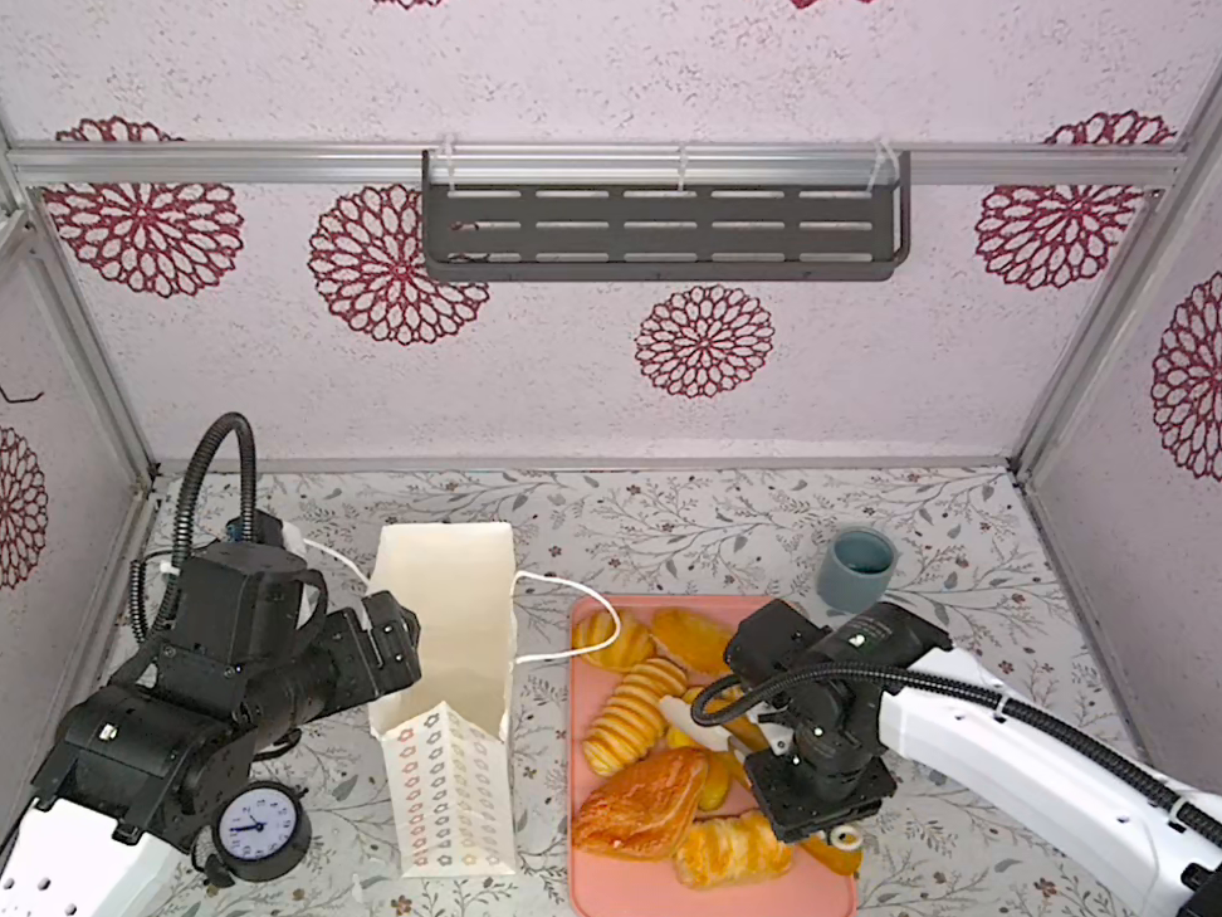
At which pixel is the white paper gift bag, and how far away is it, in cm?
(445, 727), 72.4 cm
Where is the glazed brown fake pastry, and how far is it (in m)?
(644, 809), 0.856 m
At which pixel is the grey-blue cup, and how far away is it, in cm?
(854, 576), 104.8 cm
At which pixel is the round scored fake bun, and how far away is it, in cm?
(625, 640), 101.4 cm
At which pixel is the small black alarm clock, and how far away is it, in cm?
(260, 830), 89.3 cm
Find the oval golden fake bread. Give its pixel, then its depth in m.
(675, 628), 1.021 m
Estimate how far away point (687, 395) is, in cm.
122.1
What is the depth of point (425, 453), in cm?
128.7
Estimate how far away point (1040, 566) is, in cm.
114.0
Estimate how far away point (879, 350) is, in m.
1.160
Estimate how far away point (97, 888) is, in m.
0.426
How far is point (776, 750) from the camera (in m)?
0.738
